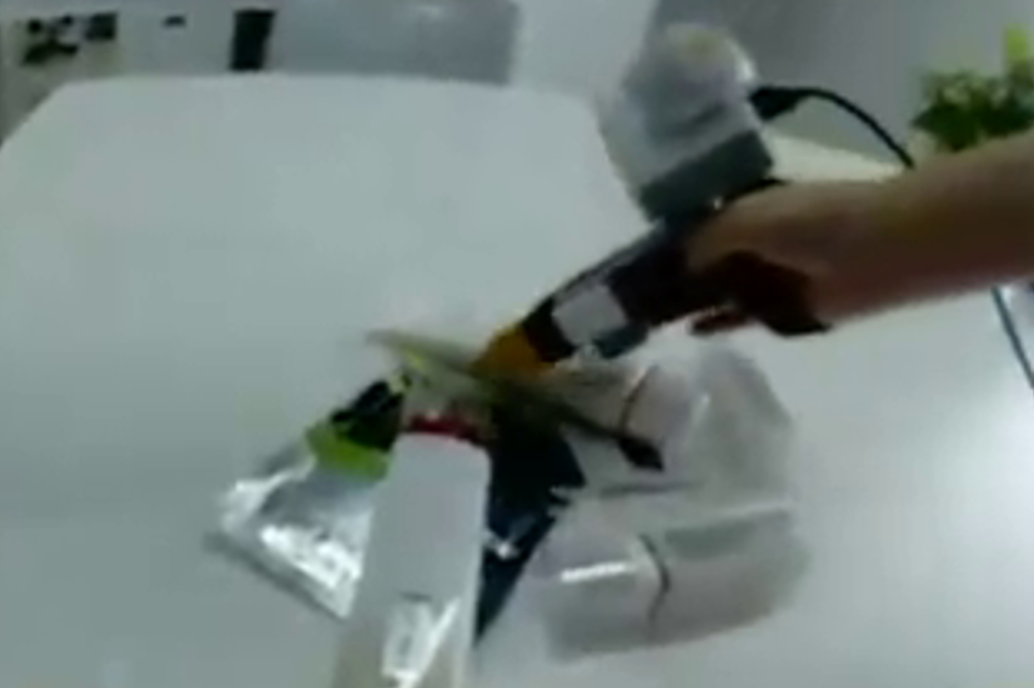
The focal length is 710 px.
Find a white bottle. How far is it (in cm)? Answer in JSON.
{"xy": [400, 673], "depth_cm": 18.7}
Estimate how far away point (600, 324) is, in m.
0.317
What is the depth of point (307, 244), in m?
0.477
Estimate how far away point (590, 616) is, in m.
0.266
